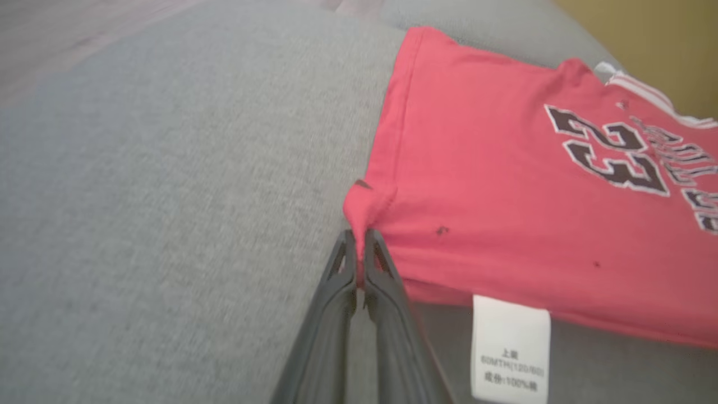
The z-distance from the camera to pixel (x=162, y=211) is 12.7 centimetres.
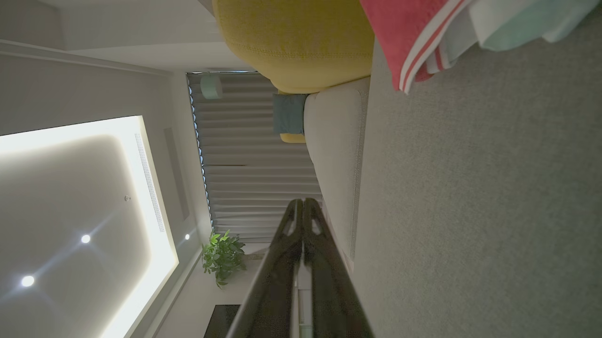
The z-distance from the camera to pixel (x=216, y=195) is 411.9 centimetres.
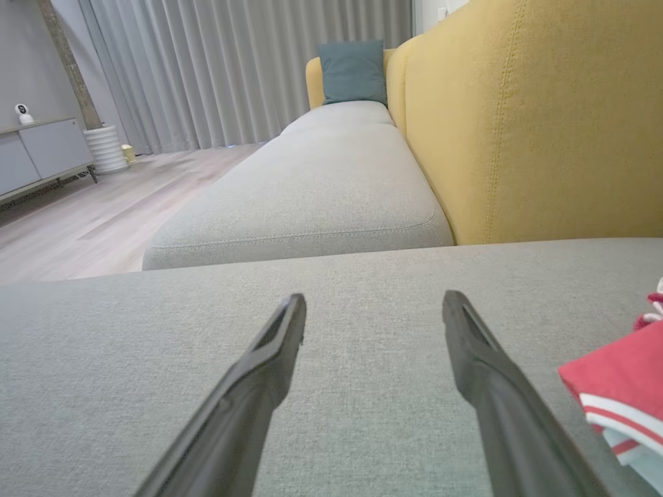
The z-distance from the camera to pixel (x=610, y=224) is 44.9 centimetres.
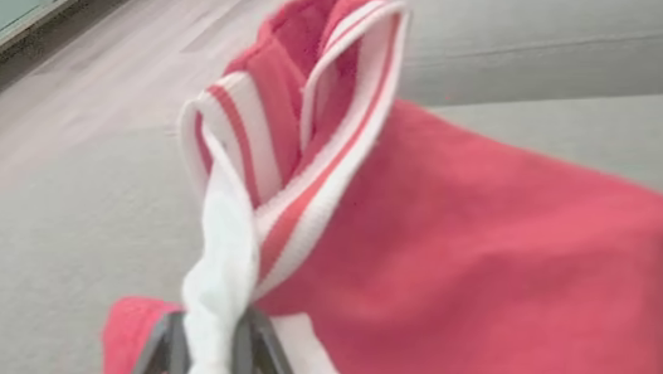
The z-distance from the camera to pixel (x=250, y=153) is 12.2 centimetres.
